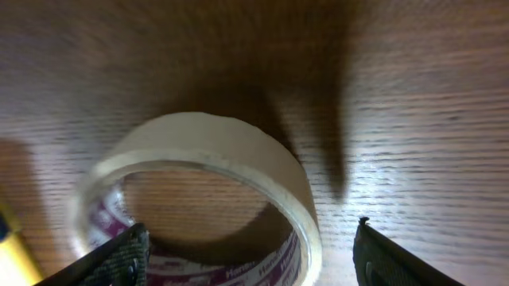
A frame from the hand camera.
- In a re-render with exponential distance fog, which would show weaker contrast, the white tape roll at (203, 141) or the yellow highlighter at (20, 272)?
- the yellow highlighter
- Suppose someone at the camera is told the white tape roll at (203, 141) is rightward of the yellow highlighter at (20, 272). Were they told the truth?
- yes
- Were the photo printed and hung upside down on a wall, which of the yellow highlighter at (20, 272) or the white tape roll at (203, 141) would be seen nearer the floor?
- the white tape roll
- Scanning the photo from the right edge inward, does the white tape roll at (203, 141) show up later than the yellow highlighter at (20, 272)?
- no
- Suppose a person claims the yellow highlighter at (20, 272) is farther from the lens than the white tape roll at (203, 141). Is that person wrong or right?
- right
